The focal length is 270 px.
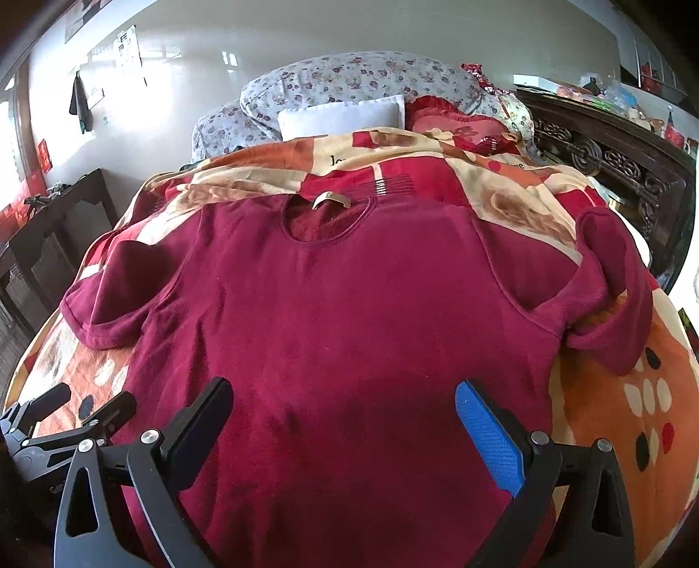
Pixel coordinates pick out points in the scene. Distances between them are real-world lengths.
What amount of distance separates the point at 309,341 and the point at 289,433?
6.9cm

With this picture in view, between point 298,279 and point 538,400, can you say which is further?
point 298,279

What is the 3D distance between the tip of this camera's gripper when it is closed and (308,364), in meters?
0.06

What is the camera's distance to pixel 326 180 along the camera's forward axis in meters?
0.42

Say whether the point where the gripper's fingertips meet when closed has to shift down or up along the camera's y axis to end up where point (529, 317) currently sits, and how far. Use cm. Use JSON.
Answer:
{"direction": "up", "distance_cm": 2.4}

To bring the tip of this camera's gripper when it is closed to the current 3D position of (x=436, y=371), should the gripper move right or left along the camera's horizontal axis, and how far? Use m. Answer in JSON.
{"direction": "right", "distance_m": 0.058}

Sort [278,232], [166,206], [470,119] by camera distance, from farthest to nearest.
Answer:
[470,119]
[166,206]
[278,232]

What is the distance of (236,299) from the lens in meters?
0.23

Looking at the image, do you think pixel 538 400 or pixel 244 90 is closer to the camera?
pixel 538 400

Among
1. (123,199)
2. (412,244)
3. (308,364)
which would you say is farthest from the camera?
(123,199)

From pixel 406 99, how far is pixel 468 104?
24.2 cm

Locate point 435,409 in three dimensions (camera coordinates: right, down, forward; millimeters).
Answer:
(55, 65, 146)

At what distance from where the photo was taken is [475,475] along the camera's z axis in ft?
0.38

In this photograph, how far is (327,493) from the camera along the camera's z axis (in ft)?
0.39

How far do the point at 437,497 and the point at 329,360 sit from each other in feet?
0.37

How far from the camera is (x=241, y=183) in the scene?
15.63 inches

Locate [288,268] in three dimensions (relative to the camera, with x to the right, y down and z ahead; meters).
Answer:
(-0.051, -0.030, 0.243)

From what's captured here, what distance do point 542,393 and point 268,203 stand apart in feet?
1.06

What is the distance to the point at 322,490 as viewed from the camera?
12.1cm

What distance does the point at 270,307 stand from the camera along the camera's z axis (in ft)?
0.73

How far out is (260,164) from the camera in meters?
0.47

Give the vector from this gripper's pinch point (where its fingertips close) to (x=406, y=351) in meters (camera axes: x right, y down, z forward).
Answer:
(0.040, -0.003, 0.046)

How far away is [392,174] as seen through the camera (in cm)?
38.0

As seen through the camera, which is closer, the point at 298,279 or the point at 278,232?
the point at 298,279

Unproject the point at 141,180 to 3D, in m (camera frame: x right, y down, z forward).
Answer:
(-1.198, -0.716, 1.136)

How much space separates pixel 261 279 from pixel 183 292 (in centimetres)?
9.4

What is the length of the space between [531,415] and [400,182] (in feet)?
1.09
